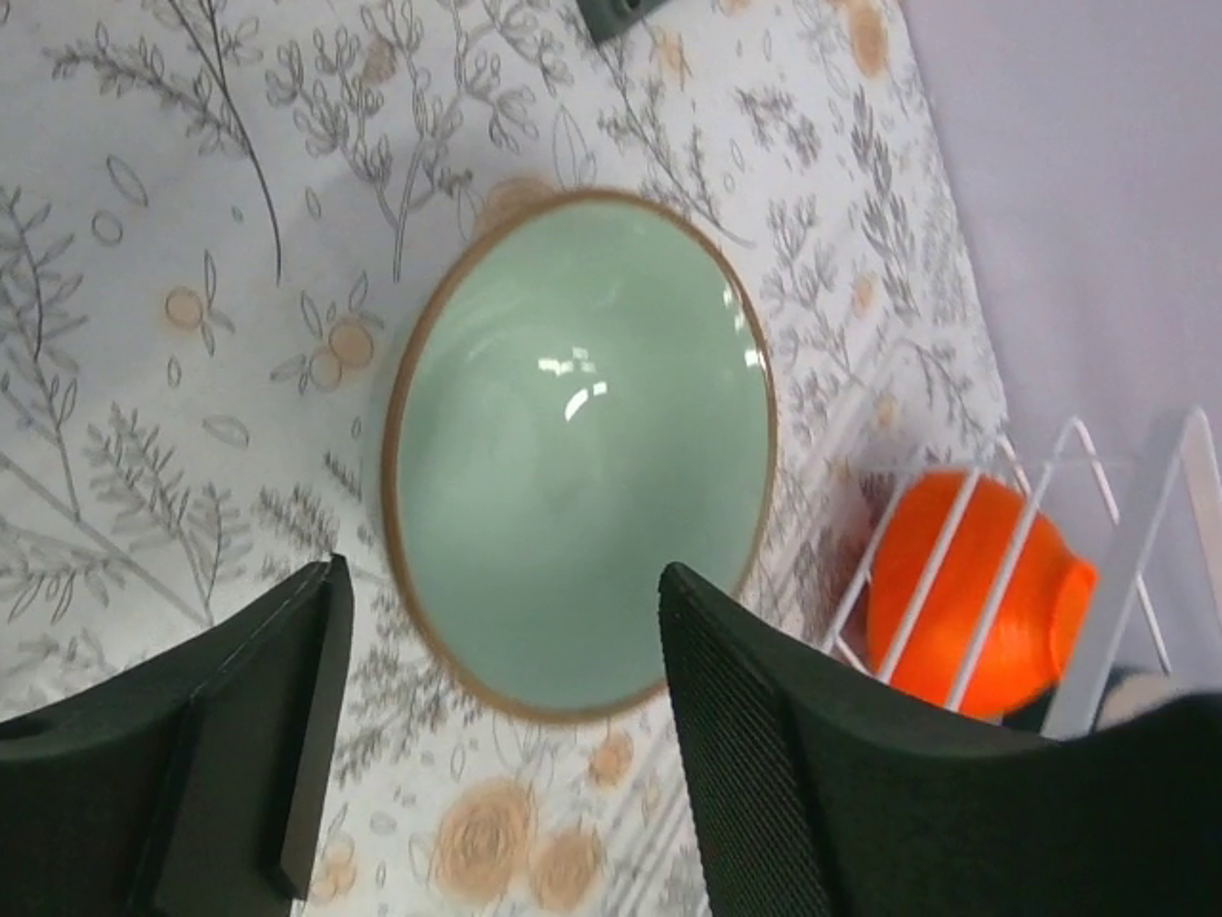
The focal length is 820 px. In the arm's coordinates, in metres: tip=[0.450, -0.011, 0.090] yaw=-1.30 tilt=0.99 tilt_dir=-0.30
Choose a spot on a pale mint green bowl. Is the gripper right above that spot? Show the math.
Pale mint green bowl: at (577, 463)
Going straight down, the gripper lands at: (310, 518)
Gap right in the picture ≈ 0.074 m
Gap up in the picture ≈ 0.012 m
Picture right, in the arm's axes = (cos(yaw), sin(yaw)) = (cos(-1.30), sin(-1.30)) = (0.267, -0.964)
Picture up, in the arm's axes = (-sin(yaw), cos(yaw)) = (0.964, 0.267)
Move = gap right × picture right + gap up × picture up = 0.074 × (0.267, -0.964) + 0.012 × (0.964, 0.267) = (0.031, -0.068) m
Goal = tip + move = (0.450, -0.011) + (0.031, -0.068) = (0.481, -0.079) m
Distance to move = √(0.031² + (-0.068)²) = 0.075 m
Lined up (within 0.02 m)? 0.075 ≥ 0.02, so no
